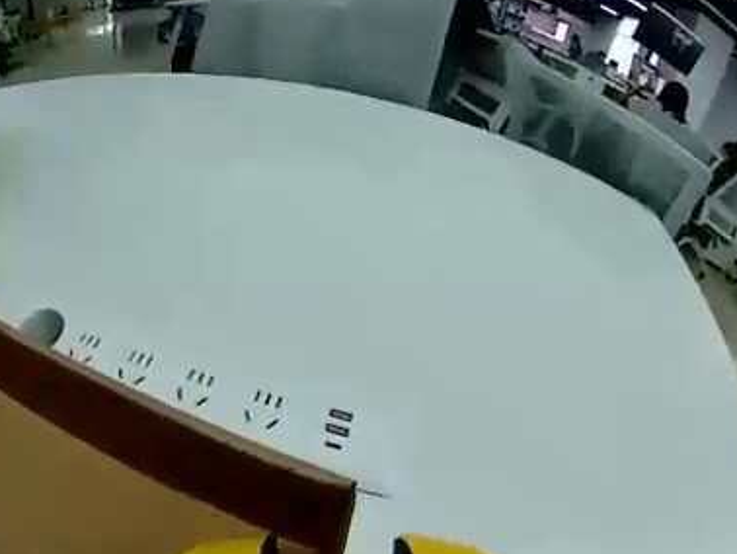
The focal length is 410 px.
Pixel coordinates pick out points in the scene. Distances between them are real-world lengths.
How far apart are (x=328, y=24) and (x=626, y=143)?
22.77 inches

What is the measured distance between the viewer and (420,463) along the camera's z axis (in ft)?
0.685

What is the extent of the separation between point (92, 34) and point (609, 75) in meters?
4.865

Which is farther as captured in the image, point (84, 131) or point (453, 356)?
point (84, 131)

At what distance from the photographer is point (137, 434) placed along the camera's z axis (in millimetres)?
109

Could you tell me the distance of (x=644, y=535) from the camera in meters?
0.194

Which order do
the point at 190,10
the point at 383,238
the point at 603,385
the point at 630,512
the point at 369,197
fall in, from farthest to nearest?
the point at 190,10, the point at 369,197, the point at 383,238, the point at 603,385, the point at 630,512

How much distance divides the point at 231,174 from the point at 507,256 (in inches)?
10.96

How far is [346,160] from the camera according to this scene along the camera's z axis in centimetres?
44.8

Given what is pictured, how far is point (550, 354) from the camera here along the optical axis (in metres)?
0.295

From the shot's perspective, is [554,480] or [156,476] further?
[554,480]

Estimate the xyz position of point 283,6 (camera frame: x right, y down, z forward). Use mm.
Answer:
(-137, -523, 646)

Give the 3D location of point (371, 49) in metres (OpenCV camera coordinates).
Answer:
(0.017, -0.419, 0.670)

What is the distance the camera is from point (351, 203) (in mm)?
382

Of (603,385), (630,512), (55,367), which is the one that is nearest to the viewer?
(55,367)

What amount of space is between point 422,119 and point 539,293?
37.4cm

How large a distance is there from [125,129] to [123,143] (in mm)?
49

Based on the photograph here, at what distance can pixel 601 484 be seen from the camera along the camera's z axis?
0.717ft

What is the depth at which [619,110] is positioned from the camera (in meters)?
0.607

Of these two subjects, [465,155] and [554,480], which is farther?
[465,155]

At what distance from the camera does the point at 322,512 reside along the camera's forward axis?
0.106m

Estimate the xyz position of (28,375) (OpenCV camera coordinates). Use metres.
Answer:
(-0.126, 0.031, 0.110)

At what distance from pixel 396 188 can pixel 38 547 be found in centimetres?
41.1
